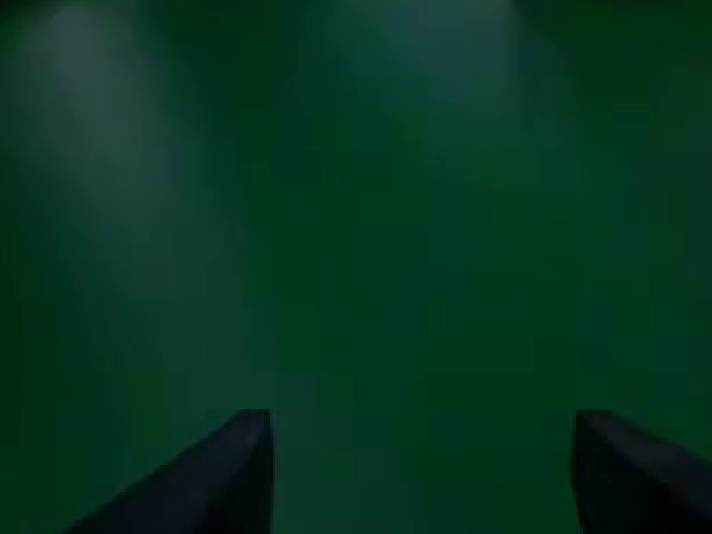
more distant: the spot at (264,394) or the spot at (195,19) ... the spot at (195,19)
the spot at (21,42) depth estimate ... 0.468 meters
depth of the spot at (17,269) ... 0.319 meters
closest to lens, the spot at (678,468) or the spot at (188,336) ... the spot at (678,468)
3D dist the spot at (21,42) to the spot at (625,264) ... 0.386 meters
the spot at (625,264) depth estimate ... 0.271 meters
